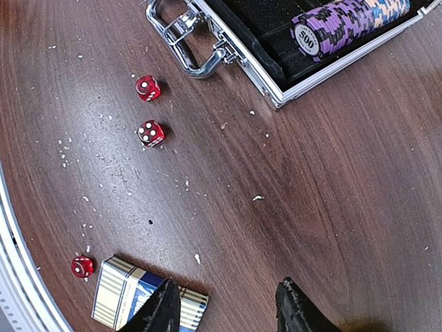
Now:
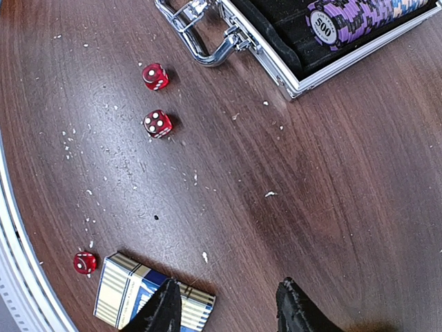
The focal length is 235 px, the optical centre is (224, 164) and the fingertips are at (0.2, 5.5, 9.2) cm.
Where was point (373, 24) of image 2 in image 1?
[354, 35]
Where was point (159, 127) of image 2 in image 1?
[152, 136]
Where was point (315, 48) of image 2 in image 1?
[299, 59]
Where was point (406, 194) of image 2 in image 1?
[389, 195]
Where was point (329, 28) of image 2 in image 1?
[311, 41]
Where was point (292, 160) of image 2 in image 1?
[278, 166]
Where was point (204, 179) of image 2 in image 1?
[195, 185]
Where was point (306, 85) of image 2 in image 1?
[289, 95]
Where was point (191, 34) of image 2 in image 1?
[182, 47]
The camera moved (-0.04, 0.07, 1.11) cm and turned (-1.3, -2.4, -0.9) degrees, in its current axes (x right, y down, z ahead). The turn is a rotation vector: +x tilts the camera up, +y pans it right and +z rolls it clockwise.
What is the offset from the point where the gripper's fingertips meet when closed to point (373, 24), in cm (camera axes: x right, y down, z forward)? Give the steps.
Match in image 1: (354, 35)
Lens distortion: too large to triangulate
Depth ≈ 12.9 cm
Right of the camera ≈ 11.1 cm
Down from the camera ≈ -10.5 cm
From the fingertips = (right, down, depth) − fingertips = (11.1, -10.5, 12.9) − (0.2, 5.5, 9.2) = (10.9, -16.0, 3.7) cm
Would the fingertips close on that exact spot? no
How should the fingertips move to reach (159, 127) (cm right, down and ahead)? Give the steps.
Match in image 1: (152, 136)
Lens distortion: small
With the camera's turn undone = (152, 136) rotated by (1.3, 2.4, 0.9) degrees = (163, 130)
Disparity in x = 163 − 159 = 4 px, too small to triangulate
Depth ≈ 15.8 cm
Right of the camera ≈ -4.5 cm
Down from the camera ≈ -2.6 cm
From the fingertips = (right, down, depth) − fingertips = (-4.5, -2.6, 15.8) − (0.2, 5.5, 9.2) = (-4.7, -8.1, 6.6) cm
Would the fingertips close on that exact spot? no
